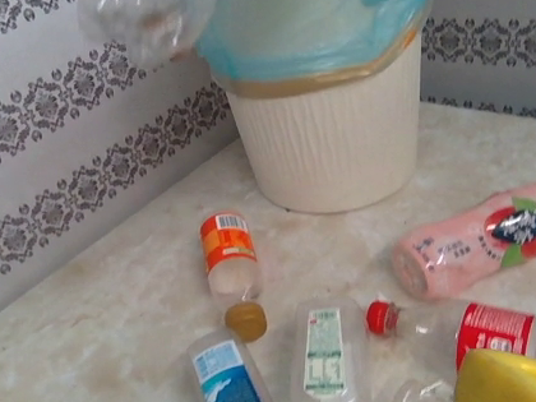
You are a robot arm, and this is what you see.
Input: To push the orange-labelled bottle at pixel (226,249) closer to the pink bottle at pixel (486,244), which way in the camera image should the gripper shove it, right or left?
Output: right
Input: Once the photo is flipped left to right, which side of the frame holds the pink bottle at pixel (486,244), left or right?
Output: left
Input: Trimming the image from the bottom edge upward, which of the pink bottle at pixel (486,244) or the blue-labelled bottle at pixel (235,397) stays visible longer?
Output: the pink bottle
